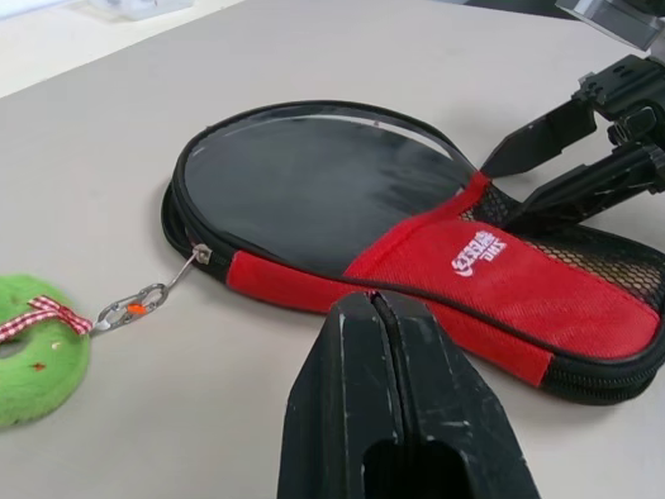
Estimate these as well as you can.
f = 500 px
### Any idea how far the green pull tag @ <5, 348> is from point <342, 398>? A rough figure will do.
About 8 in.

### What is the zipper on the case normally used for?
It is normally used to open and close the case.

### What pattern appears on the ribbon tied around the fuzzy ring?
The ribbon has a red and white checked pattern.

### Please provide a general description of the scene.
A red and black zippered case with a clear window and a mesh section lies on a light-coloured table. A fuzzy green ring with a ribbon is attached to its zipper by a metal clip. Black gripper fingers are visible at the bottom and on the right side of the view.

